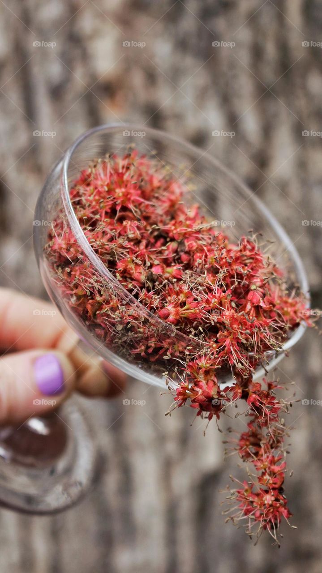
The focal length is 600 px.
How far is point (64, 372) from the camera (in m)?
0.173
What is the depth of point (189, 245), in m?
0.129
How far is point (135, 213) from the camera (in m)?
0.135
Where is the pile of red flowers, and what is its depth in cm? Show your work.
Pixel: (182, 305)
Endpoints: (91, 164), (289, 514)
Size in pixels = √((289 − 91)² + (514 − 164)²) = 402 px
Real size ≈ 8.6 cm
Distance = focal length × real size / size in pixels = 600 × 8.6 / 402 = 12.8 cm
